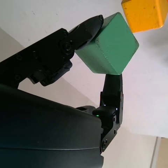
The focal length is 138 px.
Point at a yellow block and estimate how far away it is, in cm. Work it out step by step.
Location: (145, 14)
Edges: (125, 16), (166, 16)
Size in the image = 166 - 125 = 41 px
True size ≈ 5.6 cm
Distance from the camera = focal length × true size / size in the image = 138 × 5.6 / 41 = 18.8 cm
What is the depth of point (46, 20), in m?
0.42
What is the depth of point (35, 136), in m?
0.06
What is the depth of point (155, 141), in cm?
85.2
